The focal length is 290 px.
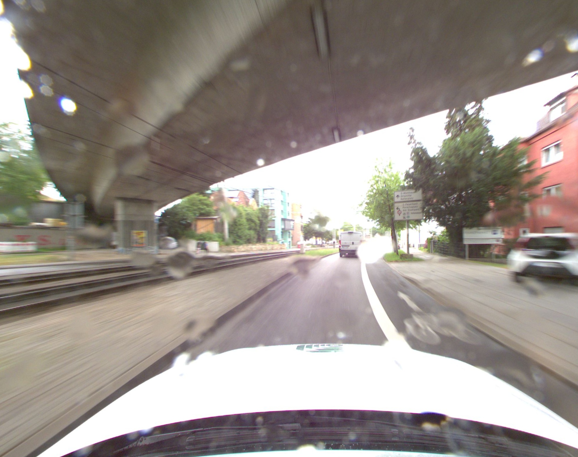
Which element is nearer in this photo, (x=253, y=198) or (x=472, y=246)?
(x=472, y=246)

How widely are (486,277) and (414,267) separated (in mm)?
4562

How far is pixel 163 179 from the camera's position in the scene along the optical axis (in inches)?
944

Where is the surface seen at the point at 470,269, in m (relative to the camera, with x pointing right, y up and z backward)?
(7.56, -1.70, -11.11)

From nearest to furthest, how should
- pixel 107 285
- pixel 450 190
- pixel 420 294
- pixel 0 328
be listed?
pixel 0 328
pixel 420 294
pixel 107 285
pixel 450 190

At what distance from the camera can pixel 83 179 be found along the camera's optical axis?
118 feet

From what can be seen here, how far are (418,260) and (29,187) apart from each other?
48.4 metres

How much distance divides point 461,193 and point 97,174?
101ft

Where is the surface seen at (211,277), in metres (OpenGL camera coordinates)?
(-2.79, -1.79, -10.78)

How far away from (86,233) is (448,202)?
44.8 meters

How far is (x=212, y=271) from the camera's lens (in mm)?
14148

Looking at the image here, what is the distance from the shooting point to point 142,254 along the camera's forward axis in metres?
35.1

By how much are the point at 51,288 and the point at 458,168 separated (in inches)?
756

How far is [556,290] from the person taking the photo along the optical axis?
21.3 feet

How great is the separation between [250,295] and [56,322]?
353cm

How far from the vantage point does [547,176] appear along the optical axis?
1828 cm

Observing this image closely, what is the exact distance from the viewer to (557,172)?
17.3 metres

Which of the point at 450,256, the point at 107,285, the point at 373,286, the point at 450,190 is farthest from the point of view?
the point at 450,256

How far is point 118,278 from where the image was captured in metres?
11.3

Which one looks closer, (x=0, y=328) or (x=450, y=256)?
(x=0, y=328)

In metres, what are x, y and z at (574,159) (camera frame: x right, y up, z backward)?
(17.34, 4.15, -15.80)

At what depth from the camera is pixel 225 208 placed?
48.4 metres

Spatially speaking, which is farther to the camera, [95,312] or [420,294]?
[420,294]
